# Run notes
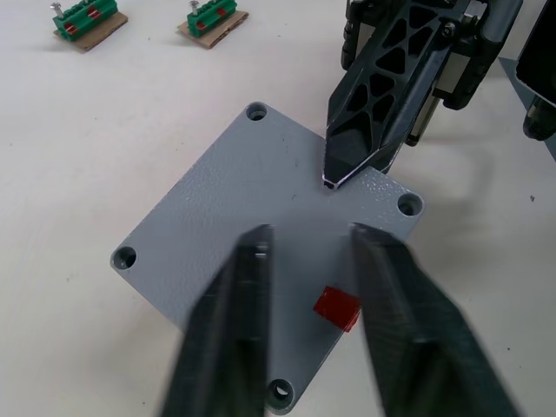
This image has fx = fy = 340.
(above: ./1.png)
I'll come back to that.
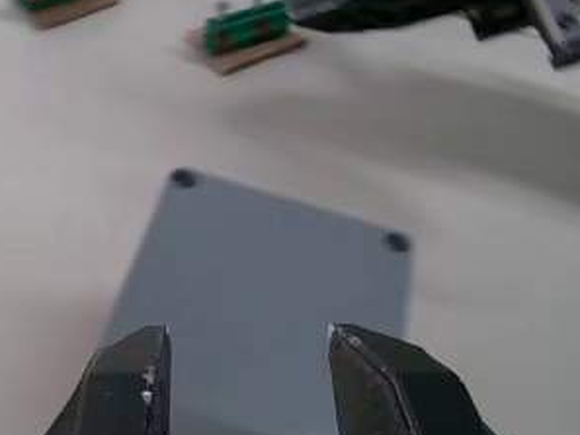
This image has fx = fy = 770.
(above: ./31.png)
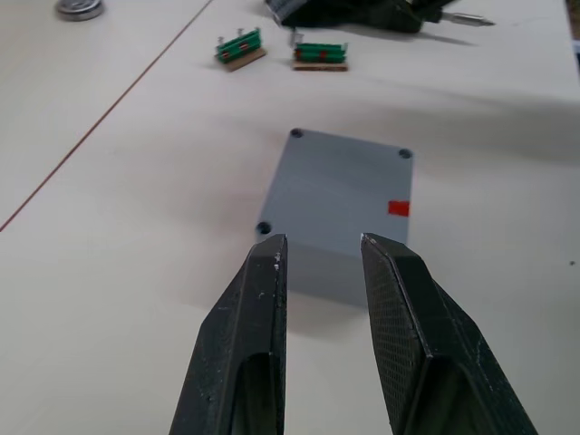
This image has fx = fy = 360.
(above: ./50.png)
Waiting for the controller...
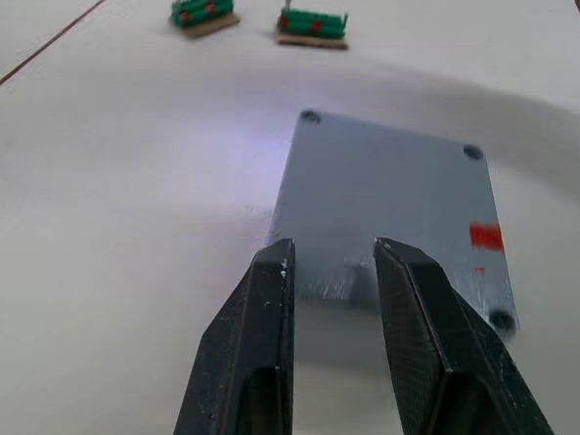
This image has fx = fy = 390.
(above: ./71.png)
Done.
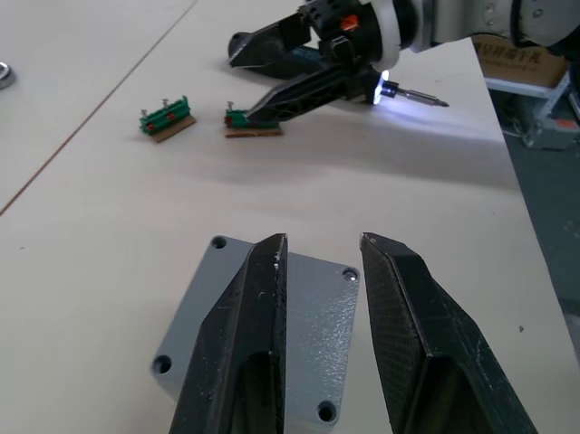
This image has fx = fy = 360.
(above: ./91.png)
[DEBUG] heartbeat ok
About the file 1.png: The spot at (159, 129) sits 20.8 cm from the camera.
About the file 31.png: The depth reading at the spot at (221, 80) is 34.3 cm.
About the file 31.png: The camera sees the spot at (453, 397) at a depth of 7.6 cm.
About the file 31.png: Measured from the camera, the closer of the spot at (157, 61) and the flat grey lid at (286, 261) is the flat grey lid at (286, 261).
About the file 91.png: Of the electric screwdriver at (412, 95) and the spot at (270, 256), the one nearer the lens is the spot at (270, 256).
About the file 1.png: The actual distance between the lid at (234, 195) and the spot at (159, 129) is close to 11.8 cm.
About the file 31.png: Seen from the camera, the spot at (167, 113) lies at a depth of 32.0 cm.
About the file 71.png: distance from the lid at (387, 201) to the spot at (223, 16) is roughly 22.0 cm
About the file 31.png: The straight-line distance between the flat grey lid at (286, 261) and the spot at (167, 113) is 13.7 cm.
